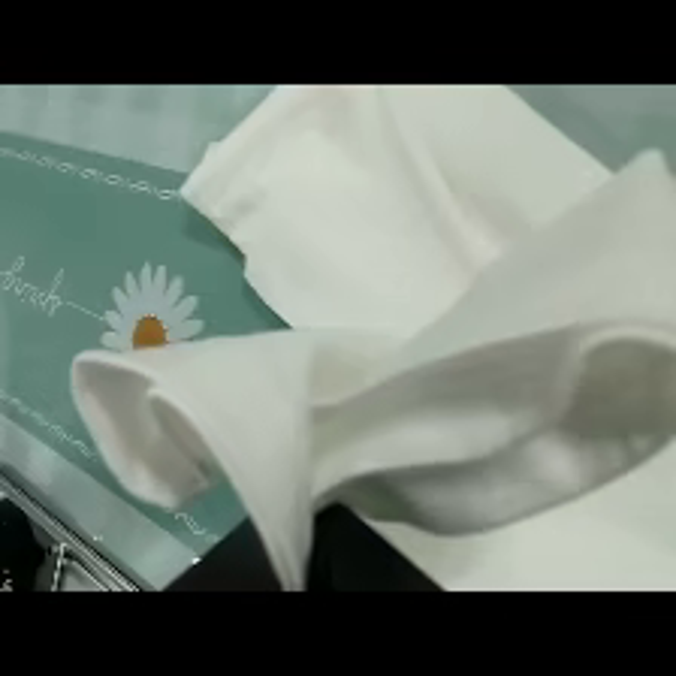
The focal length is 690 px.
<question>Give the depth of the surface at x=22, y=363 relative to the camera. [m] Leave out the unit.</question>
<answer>0.668</answer>
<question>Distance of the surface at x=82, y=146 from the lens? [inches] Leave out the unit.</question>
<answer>24.4</answer>
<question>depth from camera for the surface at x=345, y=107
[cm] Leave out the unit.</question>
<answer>44.8</answer>
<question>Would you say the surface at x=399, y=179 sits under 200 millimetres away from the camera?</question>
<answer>No</answer>
